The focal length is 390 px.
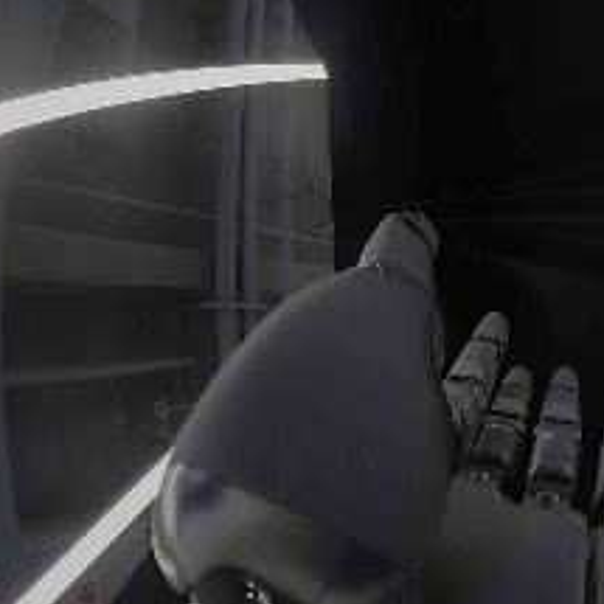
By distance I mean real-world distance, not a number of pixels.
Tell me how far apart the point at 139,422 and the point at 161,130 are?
1.542 meters

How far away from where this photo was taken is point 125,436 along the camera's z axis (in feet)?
7.825

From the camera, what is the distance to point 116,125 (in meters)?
2.256

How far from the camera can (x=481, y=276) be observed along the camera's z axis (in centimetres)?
98.7

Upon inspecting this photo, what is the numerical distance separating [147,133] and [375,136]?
170.1 centimetres

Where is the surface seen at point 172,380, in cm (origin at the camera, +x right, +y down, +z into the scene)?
(-88.0, 43.0, 257.7)

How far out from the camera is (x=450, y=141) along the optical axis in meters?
1.165

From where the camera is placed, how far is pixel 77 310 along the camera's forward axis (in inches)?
85.27

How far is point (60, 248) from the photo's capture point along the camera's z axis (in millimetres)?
1796

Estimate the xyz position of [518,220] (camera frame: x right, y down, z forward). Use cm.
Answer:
(60.3, -17.7, 95.3)

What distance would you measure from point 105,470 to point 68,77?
1.900 metres

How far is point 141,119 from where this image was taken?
7.780 feet

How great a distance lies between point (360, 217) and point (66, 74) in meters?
1.903

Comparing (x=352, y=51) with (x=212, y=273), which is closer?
(x=352, y=51)

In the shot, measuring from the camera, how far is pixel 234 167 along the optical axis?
8.072 feet

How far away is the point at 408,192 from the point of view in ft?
4.287

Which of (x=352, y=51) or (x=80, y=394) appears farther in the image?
(x=80, y=394)

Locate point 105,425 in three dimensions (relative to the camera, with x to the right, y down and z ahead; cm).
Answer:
(-125.8, 63.5, 230.2)

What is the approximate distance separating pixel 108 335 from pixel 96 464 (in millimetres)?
655

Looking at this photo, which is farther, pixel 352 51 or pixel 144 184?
pixel 144 184

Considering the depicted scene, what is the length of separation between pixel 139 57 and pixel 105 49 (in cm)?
25.2
